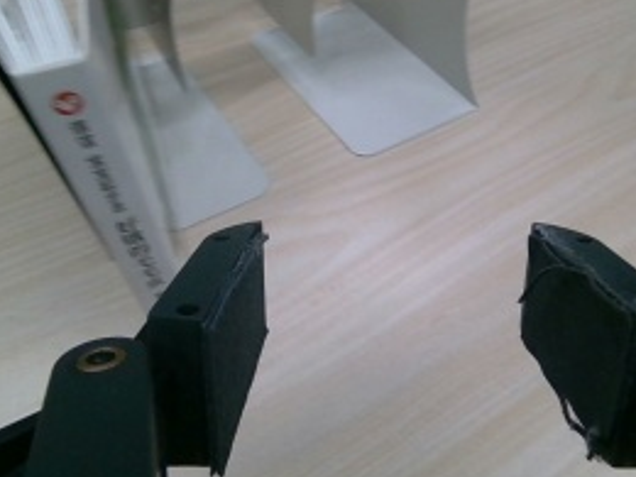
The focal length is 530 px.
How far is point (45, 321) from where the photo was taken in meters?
0.223

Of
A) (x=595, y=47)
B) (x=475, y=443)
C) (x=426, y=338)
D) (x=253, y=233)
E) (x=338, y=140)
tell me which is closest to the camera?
(x=253, y=233)

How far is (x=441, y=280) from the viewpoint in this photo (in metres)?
0.234

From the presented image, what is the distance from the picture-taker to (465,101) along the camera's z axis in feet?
1.025

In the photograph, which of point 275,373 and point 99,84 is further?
point 275,373

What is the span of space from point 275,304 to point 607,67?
27.9 cm

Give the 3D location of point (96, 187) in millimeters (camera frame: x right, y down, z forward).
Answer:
(-59, -14, 146)

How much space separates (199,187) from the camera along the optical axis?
269 mm

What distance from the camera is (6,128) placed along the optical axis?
0.297 m

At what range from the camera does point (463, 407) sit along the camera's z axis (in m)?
0.198

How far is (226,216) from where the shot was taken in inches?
10.14

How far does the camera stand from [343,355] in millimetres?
212

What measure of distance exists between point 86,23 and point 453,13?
224 millimetres

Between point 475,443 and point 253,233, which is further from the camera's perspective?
point 475,443

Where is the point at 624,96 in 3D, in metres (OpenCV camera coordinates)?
(0.194, -0.090, 0.320)

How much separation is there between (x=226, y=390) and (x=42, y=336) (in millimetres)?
171

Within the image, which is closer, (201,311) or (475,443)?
(201,311)

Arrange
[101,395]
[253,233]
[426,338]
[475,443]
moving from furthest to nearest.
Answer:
[426,338] > [475,443] > [253,233] > [101,395]

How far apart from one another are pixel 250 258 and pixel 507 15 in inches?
14.35

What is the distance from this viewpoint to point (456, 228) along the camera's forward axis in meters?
0.253

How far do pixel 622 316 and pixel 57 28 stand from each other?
5.10 inches

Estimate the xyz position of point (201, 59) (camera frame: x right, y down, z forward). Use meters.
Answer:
(-0.073, -0.113, 0.337)

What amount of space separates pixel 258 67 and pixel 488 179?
15.9cm
